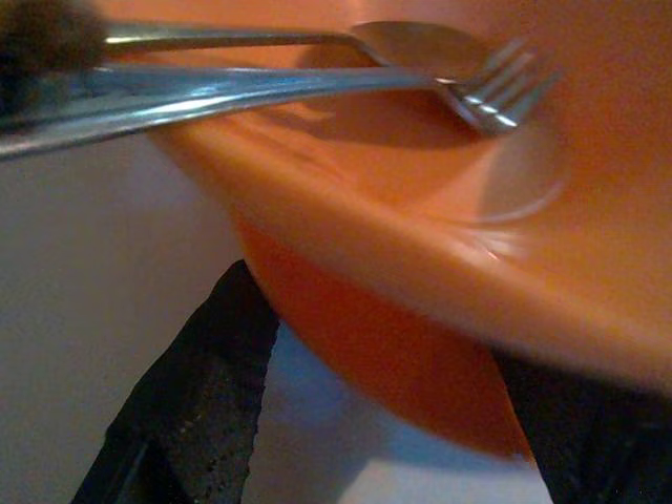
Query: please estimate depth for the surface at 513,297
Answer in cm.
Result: Close to 8.5 cm.
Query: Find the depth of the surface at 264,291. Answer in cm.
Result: 8.1 cm.
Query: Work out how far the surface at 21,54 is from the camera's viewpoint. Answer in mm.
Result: Approximately 53 mm.
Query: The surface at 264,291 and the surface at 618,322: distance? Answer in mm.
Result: Somewhere around 70 mm.
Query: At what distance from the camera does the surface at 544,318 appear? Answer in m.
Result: 0.083 m, roughly.
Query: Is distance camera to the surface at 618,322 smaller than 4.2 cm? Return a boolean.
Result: false
